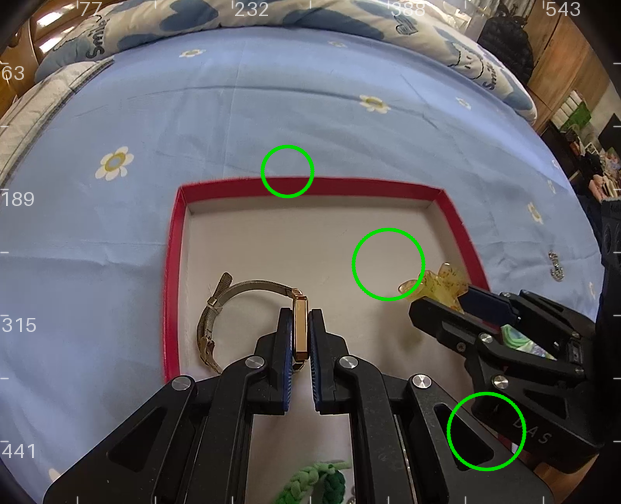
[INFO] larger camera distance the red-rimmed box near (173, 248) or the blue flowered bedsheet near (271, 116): blue flowered bedsheet
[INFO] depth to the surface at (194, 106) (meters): 0.215
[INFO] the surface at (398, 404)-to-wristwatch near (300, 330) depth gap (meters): 0.046
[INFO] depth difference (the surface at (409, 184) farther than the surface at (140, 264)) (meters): 0.038
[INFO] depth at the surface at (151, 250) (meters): 0.142
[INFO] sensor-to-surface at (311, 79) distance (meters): 0.272
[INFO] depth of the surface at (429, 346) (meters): 0.140
